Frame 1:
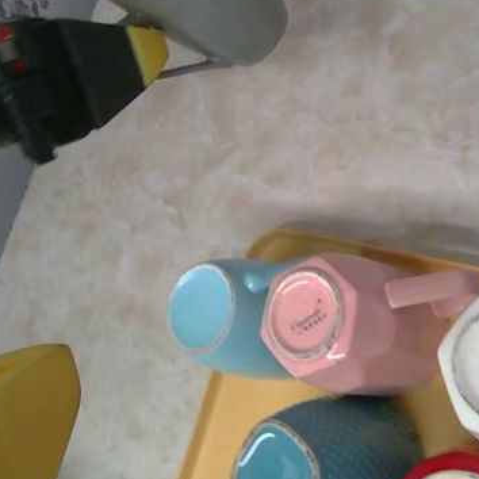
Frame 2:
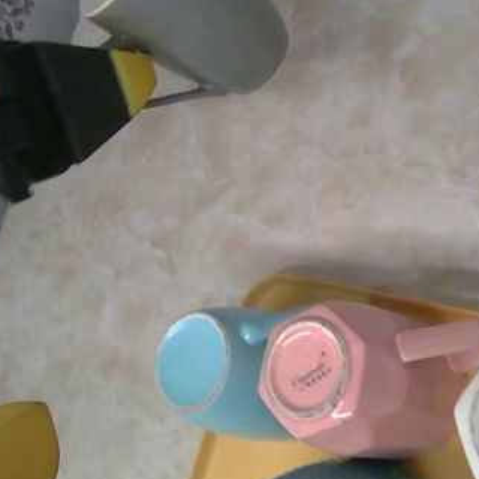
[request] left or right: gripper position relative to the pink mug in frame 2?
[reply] left
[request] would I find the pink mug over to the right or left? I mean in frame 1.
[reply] right
